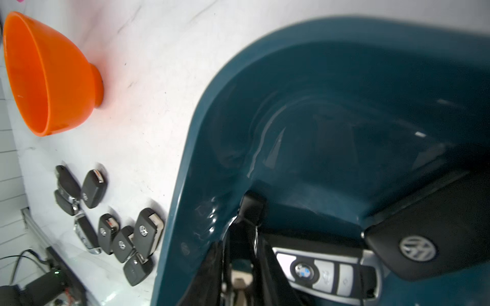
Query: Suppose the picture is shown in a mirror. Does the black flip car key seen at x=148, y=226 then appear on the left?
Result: no
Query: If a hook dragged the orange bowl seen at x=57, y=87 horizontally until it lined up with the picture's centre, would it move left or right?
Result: right
